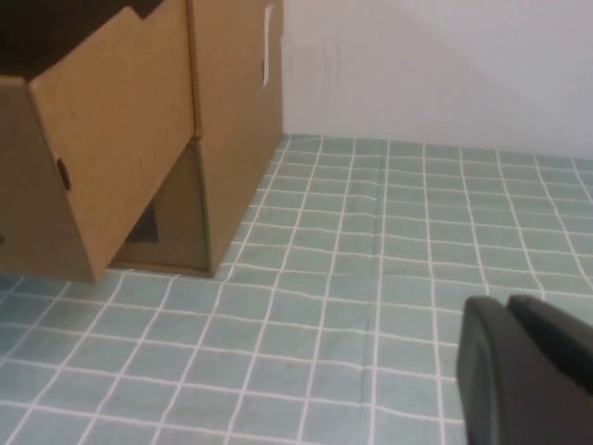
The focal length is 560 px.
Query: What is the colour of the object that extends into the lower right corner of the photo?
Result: Dark grey or black
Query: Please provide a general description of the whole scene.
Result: The photo shows a pale green surface marked with a grid of light lines, with a plain whitish wall behind it. Brown, box-like panels stand at the left, and a dark, blurred object extends into the lower right corner.
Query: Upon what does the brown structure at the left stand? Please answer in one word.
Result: Floor
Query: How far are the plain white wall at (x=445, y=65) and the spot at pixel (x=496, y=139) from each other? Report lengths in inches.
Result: 5.1
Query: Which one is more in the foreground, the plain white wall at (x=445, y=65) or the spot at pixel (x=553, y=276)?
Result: spot at pixel (x=553, y=276)
